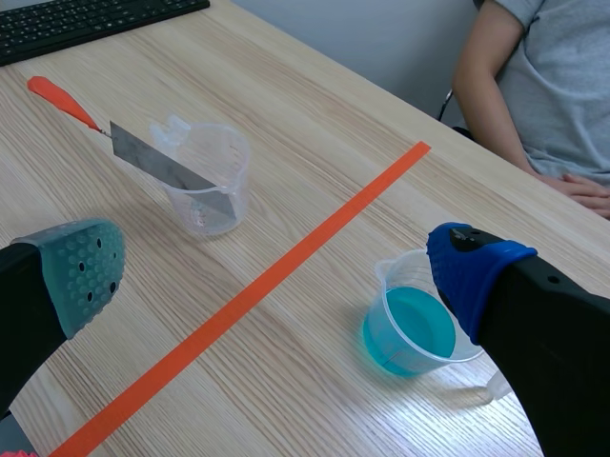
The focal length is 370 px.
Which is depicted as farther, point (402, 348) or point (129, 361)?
point (129, 361)

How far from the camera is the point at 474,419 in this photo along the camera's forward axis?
321mm

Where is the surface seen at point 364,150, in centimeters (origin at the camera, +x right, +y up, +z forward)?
(7.4, 10.3, 50.9)

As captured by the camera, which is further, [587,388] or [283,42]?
[283,42]

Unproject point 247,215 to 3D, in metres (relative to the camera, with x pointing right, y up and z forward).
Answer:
(-0.071, 0.012, 0.422)

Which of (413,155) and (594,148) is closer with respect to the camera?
(413,155)

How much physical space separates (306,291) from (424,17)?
0.805 meters

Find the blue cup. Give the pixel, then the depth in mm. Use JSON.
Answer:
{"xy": [415, 319], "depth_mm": 347}

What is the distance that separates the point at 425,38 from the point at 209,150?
763 mm

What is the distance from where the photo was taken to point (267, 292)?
0.369 meters

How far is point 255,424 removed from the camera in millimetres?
300

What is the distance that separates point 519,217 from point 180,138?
415 mm

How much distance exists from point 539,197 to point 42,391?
0.586 metres

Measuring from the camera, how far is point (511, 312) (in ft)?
0.270

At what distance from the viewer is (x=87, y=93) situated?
51.3 centimetres

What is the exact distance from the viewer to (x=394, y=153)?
51.2cm

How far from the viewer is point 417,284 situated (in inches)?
13.48

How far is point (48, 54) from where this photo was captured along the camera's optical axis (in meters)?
0.553
